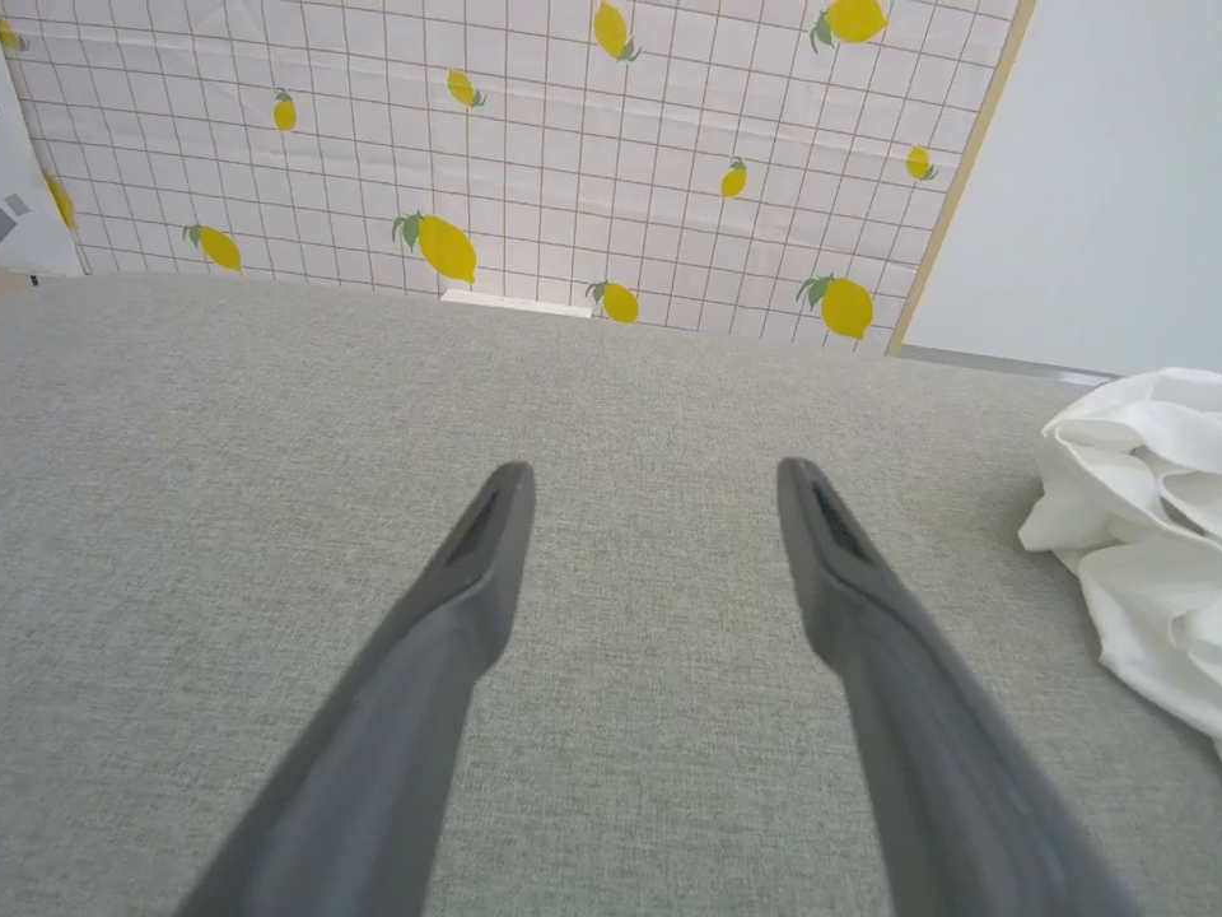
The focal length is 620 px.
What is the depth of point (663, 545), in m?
0.240
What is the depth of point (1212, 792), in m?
0.186
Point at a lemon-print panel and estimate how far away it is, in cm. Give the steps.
Location: (535, 154)
Edges: (51, 176), (955, 176)
Size in pixels = 955 − 51 = 904 px
Physical size ≈ 125.1 cm
Depth = focal length × physical size ÷ size in pixels = 620 × 125.1 ÷ 904 = 85.8 cm
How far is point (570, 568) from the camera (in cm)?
22.5
